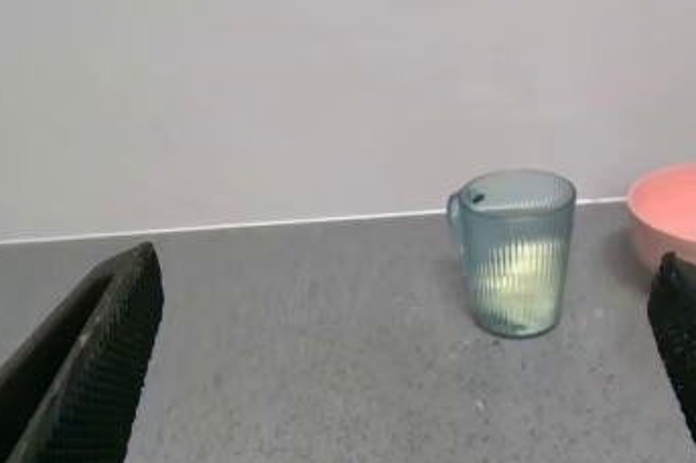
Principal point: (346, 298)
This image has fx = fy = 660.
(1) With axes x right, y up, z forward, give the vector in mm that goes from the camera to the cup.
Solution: [107, 56, 451]
